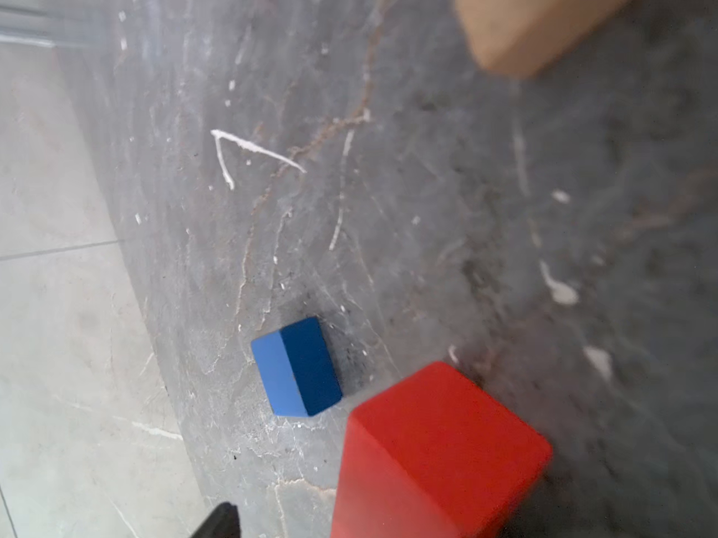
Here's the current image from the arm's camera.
### In the camera image, which way does the gripper travel when it goes straight from the blue cube @ (295, 365) over to the red arch block @ (443, 460): left or right?
[A] right
[B] left
A

### In image pixel coordinates, with x growing rightward, does the blue cube @ (295, 365) have a smaller x value than the red arch block @ (443, 460)?
[A] no
[B] yes
B

### Which of the red arch block @ (443, 460) or the blue cube @ (295, 365) could a straight wire from the camera reach using the shorter length?
[A] the blue cube
[B] the red arch block
B

